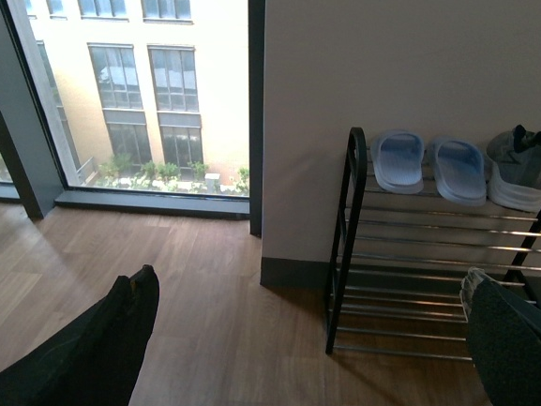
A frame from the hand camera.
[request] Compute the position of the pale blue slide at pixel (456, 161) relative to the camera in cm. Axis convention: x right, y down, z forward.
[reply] (35.3, -7.4, 71.9)
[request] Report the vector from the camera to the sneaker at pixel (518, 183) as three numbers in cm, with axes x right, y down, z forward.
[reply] (42.8, -2.9, 64.7)
